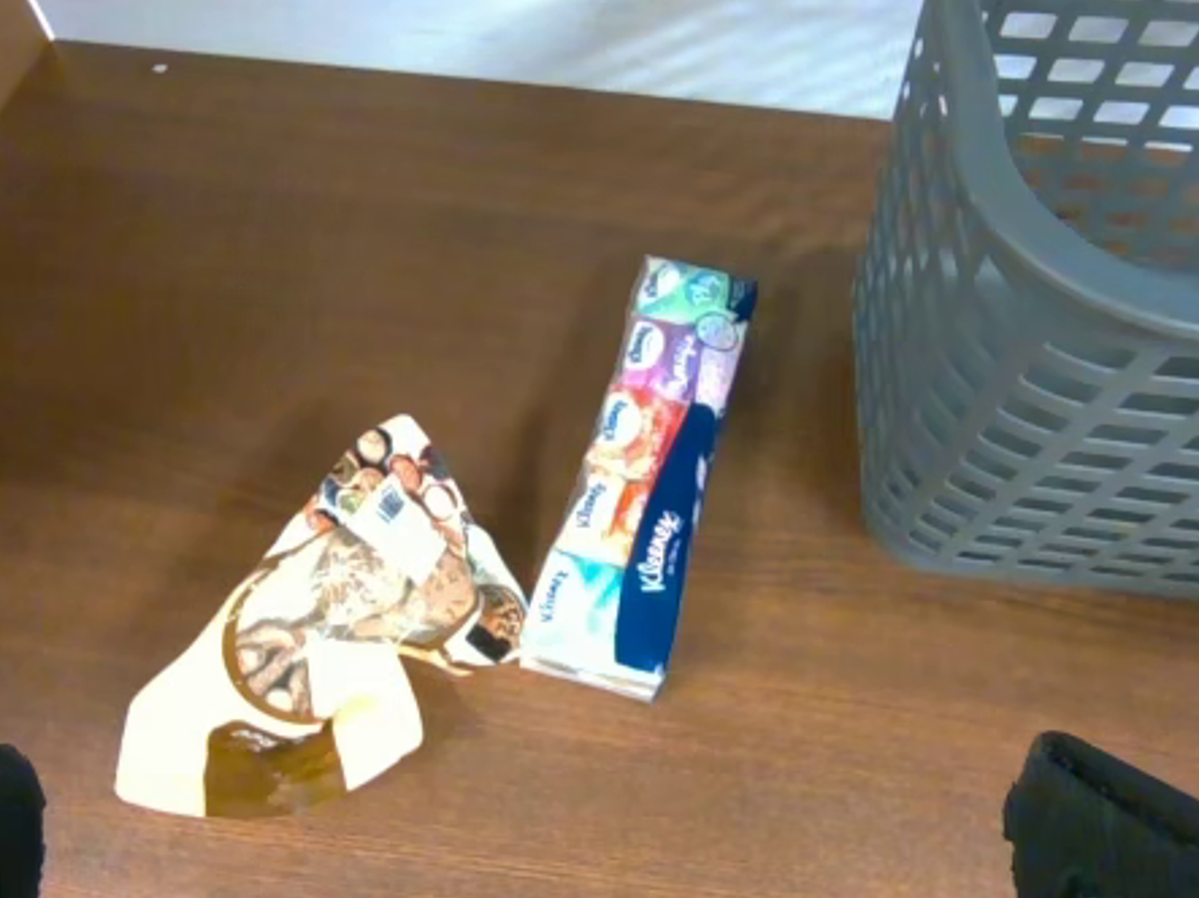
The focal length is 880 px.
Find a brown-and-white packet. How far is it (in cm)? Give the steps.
Pixel: (272, 720)
Edge pixels: (204, 815), (465, 512)
Span in pixels = sqrt((465 - 204)^2 + (815 - 512)^2) = 400 px
True span: about 19.1 cm
Depth = focal length * true span / span in pixels = 880 * 19.1 / 400 = 42.0 cm
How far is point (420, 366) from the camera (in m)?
0.579
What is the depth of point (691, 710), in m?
0.471
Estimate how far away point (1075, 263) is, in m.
0.251
